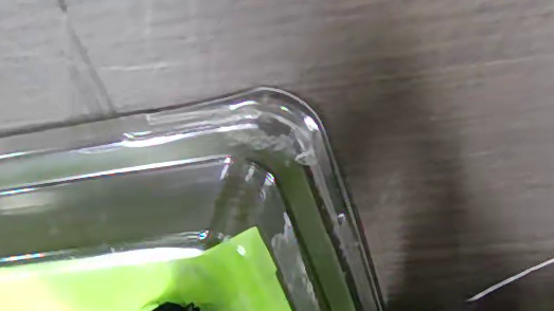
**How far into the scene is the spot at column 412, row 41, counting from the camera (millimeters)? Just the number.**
105

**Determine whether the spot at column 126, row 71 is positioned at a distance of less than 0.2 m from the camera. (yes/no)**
Yes

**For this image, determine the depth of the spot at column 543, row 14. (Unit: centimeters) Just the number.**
9.7

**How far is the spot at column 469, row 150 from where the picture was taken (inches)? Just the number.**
4.6

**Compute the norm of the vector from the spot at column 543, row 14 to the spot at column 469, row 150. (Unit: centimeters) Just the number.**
3.1

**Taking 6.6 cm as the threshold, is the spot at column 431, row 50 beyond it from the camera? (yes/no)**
Yes

